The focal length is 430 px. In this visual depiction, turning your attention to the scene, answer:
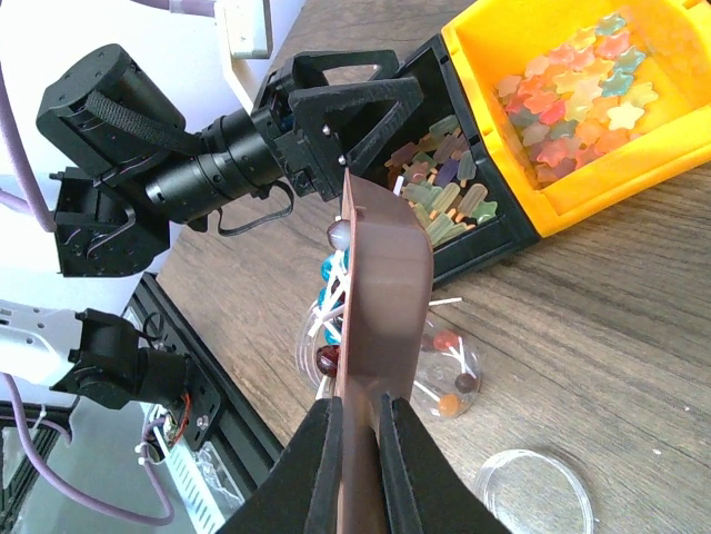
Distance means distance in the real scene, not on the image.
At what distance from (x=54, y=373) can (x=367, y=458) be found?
44.5cm

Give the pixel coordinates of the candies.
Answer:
[329,358]

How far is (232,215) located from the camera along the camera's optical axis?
24.80 inches

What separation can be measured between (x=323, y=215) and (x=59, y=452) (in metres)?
0.664

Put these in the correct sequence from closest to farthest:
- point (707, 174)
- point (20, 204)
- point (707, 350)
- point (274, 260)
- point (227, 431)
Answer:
point (707, 350) → point (707, 174) → point (20, 204) → point (227, 431) → point (274, 260)

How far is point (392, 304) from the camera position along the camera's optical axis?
0.358 feet

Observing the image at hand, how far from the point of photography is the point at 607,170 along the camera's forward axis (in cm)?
25.5

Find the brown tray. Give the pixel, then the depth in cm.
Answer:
(383,278), 10.8 cm

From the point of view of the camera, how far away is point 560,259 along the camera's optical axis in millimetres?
295

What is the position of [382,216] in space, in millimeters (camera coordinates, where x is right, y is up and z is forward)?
(8, 14, 119)

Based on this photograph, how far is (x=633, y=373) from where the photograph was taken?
24.4 cm

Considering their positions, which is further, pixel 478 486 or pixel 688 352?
pixel 478 486

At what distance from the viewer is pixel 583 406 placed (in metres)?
0.255

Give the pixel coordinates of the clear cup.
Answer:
(472, 358)

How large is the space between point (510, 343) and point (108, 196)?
0.964 ft

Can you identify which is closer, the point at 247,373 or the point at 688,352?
the point at 688,352

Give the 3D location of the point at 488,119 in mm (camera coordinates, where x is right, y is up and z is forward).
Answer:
(87, 94, 277)

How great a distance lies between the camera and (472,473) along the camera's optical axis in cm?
28.3

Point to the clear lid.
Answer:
[533,490]

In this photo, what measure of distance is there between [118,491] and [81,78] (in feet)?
1.759

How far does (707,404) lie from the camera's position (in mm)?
219
